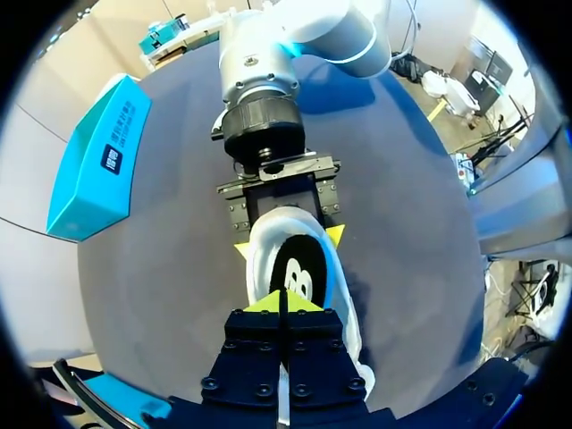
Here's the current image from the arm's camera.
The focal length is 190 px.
[INFO] depth to the insole at <299, 269>: 0.13 m.
[INFO] how much farther the surface at <150, 254> is than the surface at <294, 239>: 0.13 m.
[INFO] real distance the insole at <299, 269> to the surface at <235, 301>: 0.15 m.
[INFO] closest between the surface at <235, 301> and the surface at <238, 217>: The surface at <238, 217>.
[INFO] the surface at <248, 65> depth value: 0.15 m.
